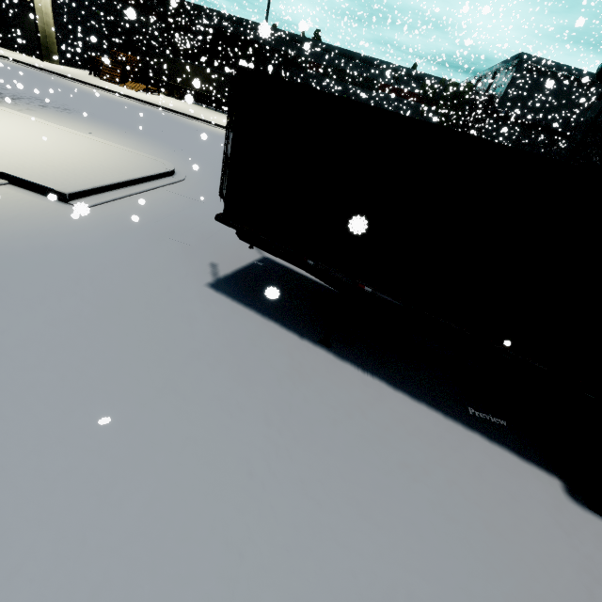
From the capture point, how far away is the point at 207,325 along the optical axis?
505cm

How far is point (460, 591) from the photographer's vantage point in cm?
290

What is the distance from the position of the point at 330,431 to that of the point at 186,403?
74.4 inches

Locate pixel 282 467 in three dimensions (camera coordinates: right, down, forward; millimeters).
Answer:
(-209, 1905, 3434)

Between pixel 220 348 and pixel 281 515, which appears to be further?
pixel 220 348

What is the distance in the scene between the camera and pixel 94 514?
268 centimetres

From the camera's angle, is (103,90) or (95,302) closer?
(95,302)

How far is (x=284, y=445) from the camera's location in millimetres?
3652

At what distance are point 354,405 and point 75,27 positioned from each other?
156 ft

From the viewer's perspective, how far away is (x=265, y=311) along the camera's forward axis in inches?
228

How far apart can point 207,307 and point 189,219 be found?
407cm

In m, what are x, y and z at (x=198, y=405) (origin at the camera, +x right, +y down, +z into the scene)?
(-1.29, 1.32, 3.79)

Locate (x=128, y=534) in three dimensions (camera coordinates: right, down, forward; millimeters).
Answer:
(-1503, 2035, 2621)

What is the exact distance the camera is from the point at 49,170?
26.4ft

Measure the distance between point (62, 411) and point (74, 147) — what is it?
1075 centimetres

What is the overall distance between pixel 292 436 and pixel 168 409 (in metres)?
1.55

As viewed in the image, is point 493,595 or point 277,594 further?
point 493,595

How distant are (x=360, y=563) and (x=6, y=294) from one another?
5.83 m

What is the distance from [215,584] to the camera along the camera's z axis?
98.8 inches

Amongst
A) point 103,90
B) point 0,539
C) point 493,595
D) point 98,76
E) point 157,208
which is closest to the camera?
point 0,539

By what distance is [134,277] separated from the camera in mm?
5621

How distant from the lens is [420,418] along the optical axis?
4570 millimetres

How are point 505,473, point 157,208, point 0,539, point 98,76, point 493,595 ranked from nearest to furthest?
point 0,539 → point 493,595 → point 505,473 → point 157,208 → point 98,76
